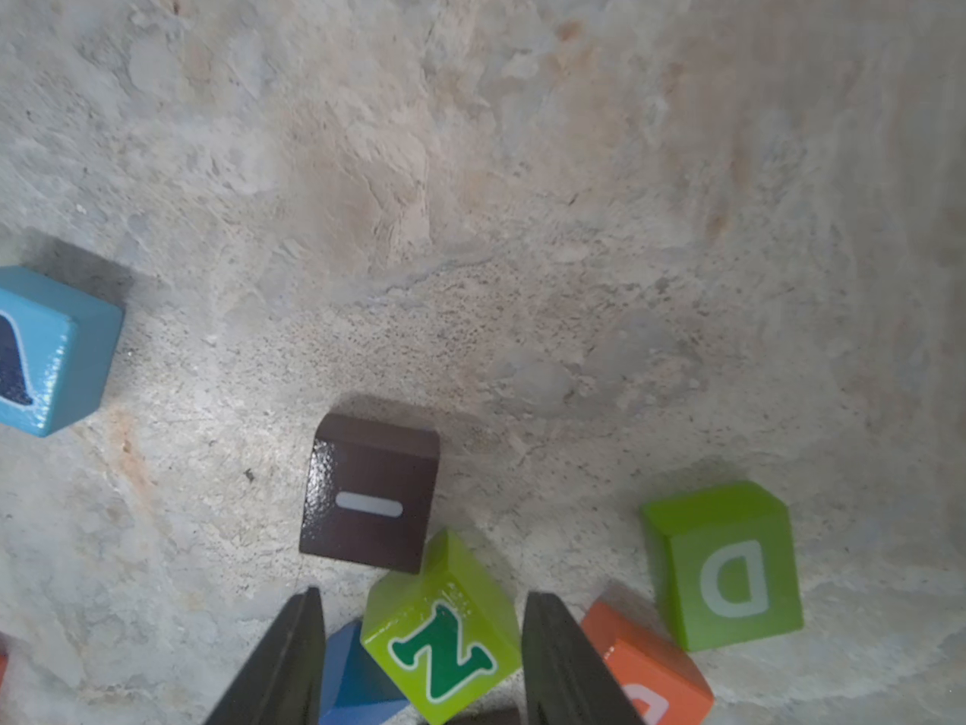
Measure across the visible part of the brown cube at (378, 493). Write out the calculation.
True size ≈ 2.9 cm
Opposite edges: (308, 481), (430, 503)
Size in the image = √((430 − 308)² + (503 − 481)²) = 124 px
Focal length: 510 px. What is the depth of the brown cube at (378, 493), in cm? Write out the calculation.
Distance from the camera = focal length × true size ÷ size in the image = 510 × 2.9 ÷ 124 = 11.9 cm
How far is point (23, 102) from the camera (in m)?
0.127
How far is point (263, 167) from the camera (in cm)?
12.7
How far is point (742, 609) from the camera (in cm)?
12.3
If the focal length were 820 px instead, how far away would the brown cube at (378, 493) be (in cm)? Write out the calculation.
Distance from the camera = focal length × true size ÷ size in the image = 820 × 2.9 ÷ 124 = 19.2 cm
